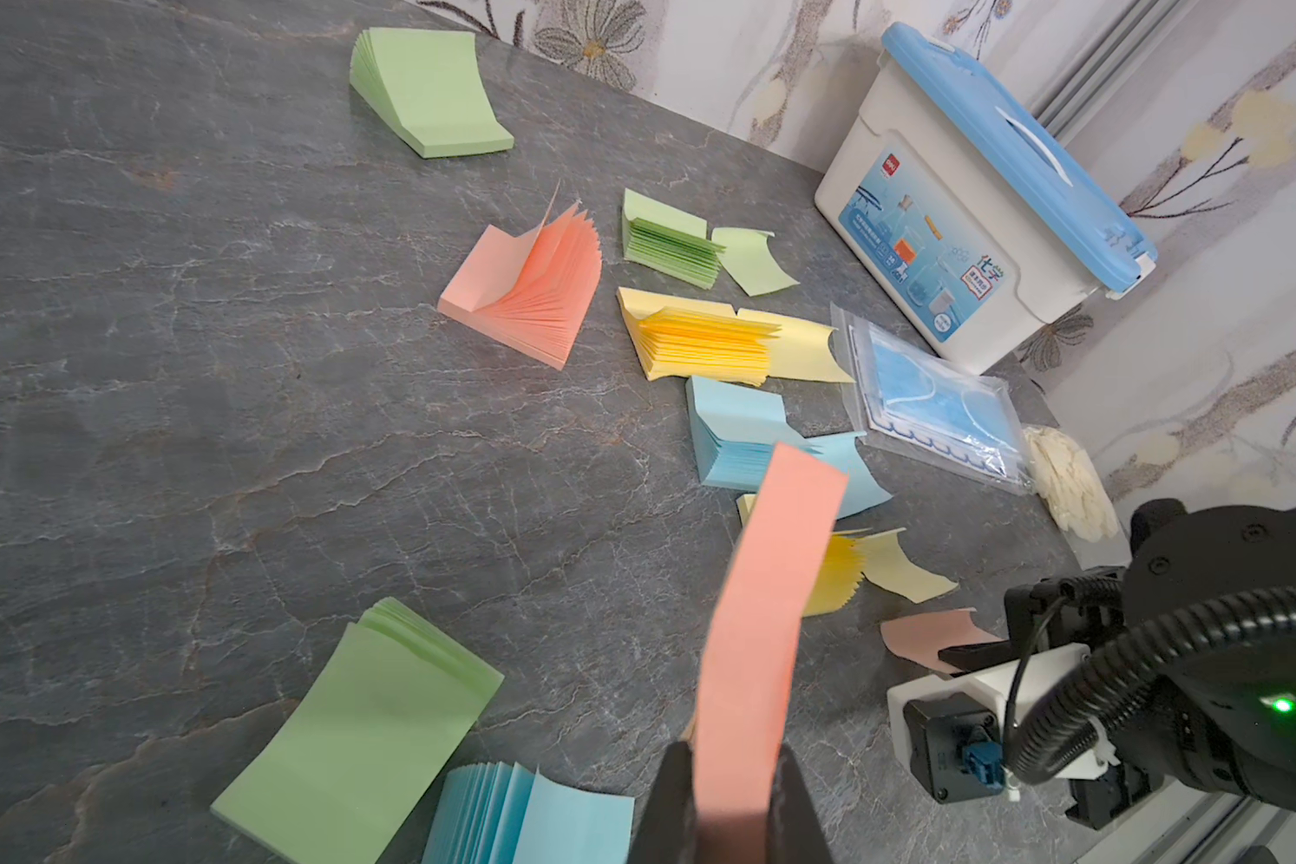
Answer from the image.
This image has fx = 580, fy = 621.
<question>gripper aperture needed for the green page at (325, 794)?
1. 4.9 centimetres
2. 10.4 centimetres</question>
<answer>1</answer>
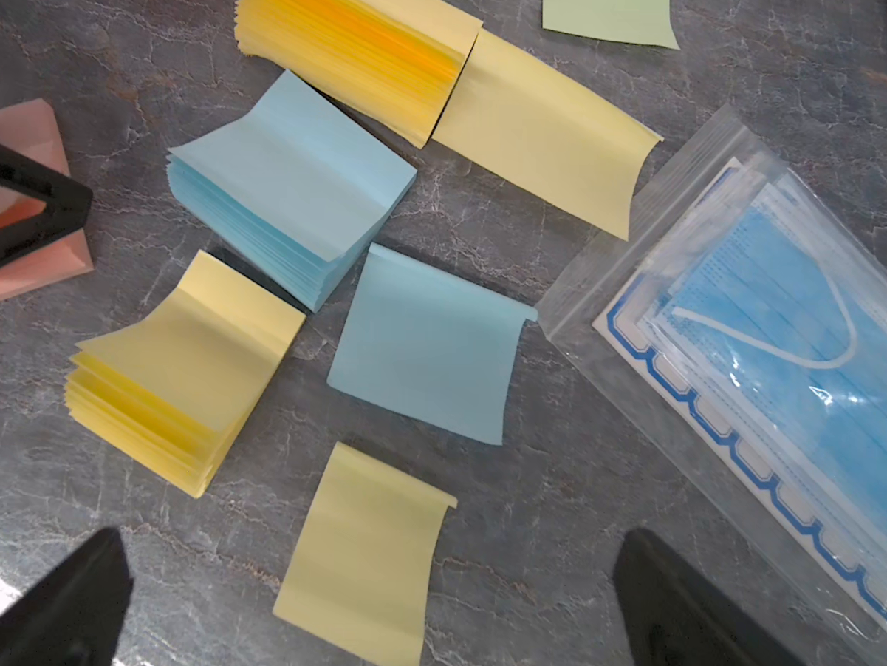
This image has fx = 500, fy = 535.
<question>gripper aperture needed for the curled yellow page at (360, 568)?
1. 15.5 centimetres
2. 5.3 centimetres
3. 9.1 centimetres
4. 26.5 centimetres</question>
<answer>2</answer>
